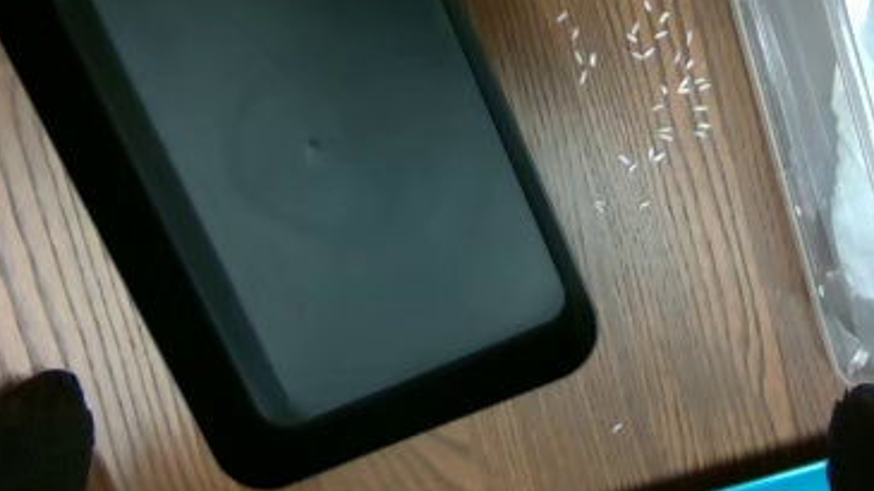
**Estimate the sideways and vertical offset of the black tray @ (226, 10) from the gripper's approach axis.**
Left: 11.2 centimetres, down: 3.3 centimetres.

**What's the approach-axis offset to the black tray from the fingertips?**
28.3 centimetres.

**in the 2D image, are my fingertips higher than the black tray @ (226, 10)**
No.

